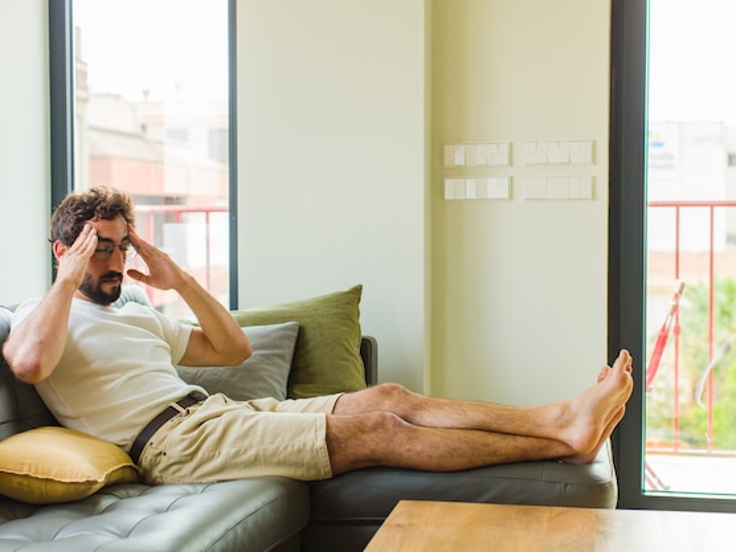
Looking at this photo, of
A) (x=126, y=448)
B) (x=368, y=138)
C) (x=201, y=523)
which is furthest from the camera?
(x=368, y=138)

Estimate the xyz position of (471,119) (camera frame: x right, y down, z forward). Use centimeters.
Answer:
(38, -57, 364)

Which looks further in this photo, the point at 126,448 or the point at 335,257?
the point at 335,257

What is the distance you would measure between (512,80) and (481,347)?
983 millimetres

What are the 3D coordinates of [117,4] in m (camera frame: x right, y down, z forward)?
(-1.02, -1.10, 4.02)

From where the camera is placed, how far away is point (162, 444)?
2.58 meters

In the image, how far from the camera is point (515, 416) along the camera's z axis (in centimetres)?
264

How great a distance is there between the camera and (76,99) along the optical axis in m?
4.02

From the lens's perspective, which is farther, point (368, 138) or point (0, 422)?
point (368, 138)

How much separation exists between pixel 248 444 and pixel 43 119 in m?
1.97

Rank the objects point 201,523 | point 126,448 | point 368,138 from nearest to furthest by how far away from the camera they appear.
point 201,523 → point 126,448 → point 368,138

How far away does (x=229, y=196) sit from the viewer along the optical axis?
3815mm

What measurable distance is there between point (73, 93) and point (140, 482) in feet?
6.59

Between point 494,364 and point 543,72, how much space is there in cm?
108

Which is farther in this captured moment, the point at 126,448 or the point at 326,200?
the point at 326,200

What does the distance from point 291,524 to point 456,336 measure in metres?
1.38

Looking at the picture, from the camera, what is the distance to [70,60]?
3992 mm

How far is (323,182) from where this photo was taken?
3.65 meters

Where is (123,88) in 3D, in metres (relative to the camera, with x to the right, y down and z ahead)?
(-0.99, -0.76, 4.01)

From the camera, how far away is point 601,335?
3546mm

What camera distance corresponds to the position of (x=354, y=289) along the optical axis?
3389 millimetres

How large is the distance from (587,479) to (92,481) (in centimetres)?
120

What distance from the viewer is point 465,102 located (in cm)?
365
